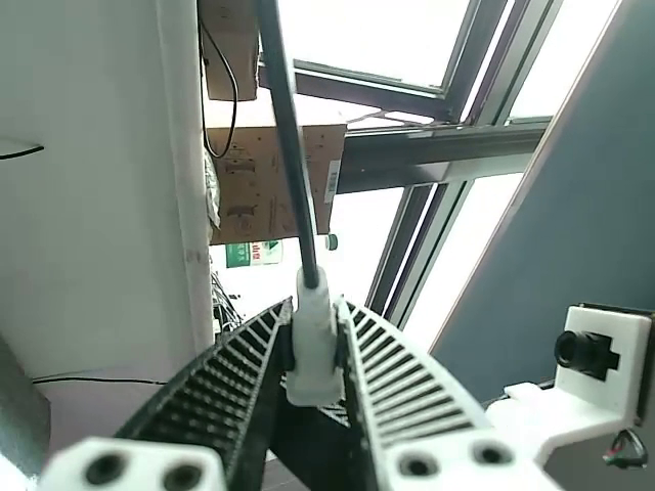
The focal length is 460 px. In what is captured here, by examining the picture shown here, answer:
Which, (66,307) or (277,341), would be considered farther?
(66,307)

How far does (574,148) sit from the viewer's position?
0.544 metres

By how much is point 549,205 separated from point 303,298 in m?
0.549

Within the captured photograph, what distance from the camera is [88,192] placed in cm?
51.1

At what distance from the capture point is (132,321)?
0.727 meters

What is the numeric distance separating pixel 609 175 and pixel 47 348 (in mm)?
781

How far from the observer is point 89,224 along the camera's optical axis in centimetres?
54.6

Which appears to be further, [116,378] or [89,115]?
[116,378]

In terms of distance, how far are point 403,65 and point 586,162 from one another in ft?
1.808

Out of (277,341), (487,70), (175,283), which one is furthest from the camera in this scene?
(487,70)

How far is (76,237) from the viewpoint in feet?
1.814

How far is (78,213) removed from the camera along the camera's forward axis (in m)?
0.527

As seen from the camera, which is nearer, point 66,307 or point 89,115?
point 89,115

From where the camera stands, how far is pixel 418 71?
1.007 metres

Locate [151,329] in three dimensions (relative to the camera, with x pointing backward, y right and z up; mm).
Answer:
(-766, -289, -137)

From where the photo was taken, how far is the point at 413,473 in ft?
0.243

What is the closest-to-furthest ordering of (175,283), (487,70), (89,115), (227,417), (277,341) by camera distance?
1. (227,417)
2. (277,341)
3. (89,115)
4. (175,283)
5. (487,70)

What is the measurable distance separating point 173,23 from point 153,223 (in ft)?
0.880

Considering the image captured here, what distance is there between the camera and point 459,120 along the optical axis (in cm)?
108.3

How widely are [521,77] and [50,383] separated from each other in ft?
3.512

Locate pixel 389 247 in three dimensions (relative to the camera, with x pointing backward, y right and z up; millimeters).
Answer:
(-1410, 191, -1)

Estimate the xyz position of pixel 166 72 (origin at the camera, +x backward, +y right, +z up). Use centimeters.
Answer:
(-41.9, -14.5, 15.8)
